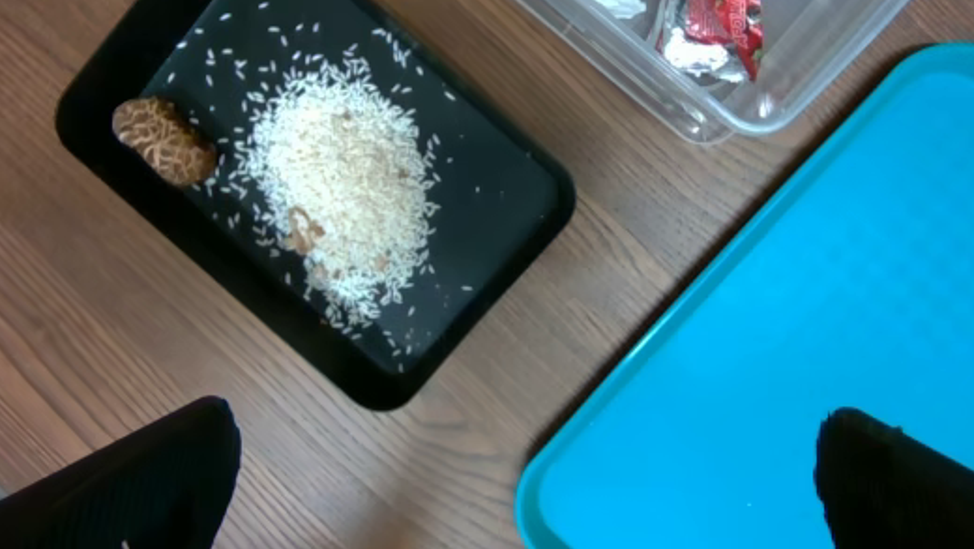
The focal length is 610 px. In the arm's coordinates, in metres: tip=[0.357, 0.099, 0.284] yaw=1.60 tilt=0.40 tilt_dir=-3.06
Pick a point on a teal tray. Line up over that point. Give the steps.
Teal tray: at (909, 298)
Where the gripper would land: (540, 244)
Error right in the image ≈ 0.230 m
Error up in the image ≈ -0.032 m
Image right, in the arm's axes = (cos(yaw), sin(yaw)) = (cos(1.60), sin(1.60)) = (-0.029, 1.000)
Image up, in the arm's axes = (-sin(yaw), cos(yaw)) = (-1.000, -0.029)
Move = error right · image right + error up · image up = 0.230 · (-0.029, 1.000) + (-0.032) · (-1.000, -0.029) = (0.025, 0.231) m
Target = tip + move = (0.357, 0.099) + (0.025, 0.231) = (0.382, 0.330) m
Length of the move = √(0.025² + 0.231²) = 0.232 m
Already lined up (within 0.02 m)? 0.232 ≥ 0.02, so no
